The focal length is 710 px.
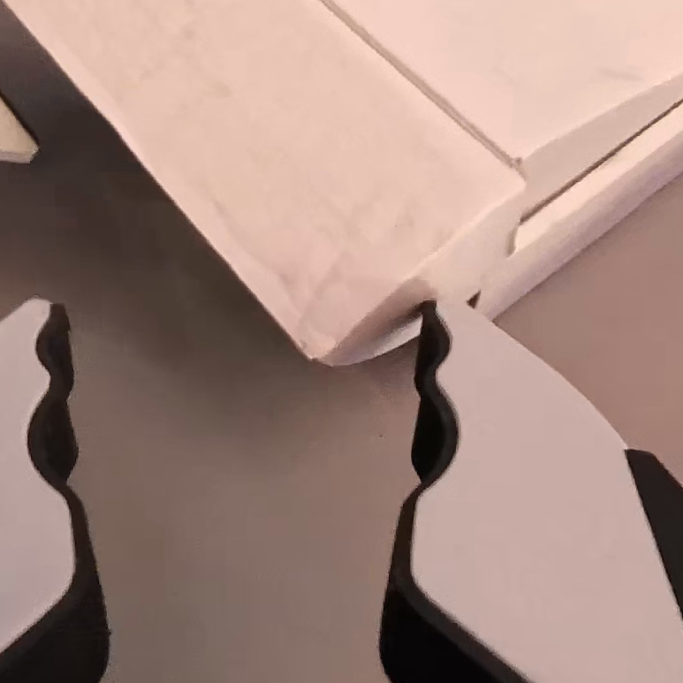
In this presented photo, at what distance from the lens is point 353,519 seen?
203 mm

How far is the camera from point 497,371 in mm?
109

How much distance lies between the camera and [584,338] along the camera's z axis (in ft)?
0.706

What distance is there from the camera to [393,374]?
0.704 feet

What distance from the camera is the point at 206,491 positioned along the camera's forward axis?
20.7cm

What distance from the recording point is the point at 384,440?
0.686ft

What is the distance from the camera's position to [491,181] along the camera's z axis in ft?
0.438

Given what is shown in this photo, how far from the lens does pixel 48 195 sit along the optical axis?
240 millimetres
